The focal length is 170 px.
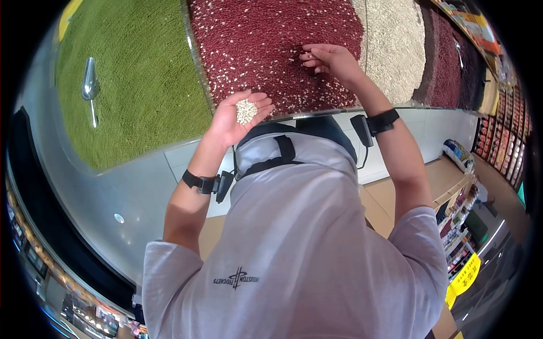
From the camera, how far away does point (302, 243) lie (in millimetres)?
220

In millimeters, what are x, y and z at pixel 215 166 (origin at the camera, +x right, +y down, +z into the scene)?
(-118, -21, 353)

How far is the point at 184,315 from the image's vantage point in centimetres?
14.5

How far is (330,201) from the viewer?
0.914ft

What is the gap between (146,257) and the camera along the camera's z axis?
21.0cm

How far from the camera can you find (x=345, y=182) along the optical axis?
0.341 m

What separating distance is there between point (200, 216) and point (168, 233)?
0.084m

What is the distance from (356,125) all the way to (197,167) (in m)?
0.341

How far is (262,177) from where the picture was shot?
13.58 inches

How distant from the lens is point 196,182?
1.046 ft

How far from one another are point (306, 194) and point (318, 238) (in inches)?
3.07

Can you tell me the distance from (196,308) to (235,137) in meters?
0.316

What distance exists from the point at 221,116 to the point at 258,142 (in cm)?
16.8

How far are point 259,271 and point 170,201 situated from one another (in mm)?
253

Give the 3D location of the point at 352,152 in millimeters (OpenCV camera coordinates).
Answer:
(255, -75, 509)

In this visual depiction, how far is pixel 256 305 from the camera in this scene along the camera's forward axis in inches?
6.18

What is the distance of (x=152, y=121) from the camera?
0.387 meters

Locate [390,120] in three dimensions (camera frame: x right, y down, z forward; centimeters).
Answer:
(23.3, -10.9, 27.0)
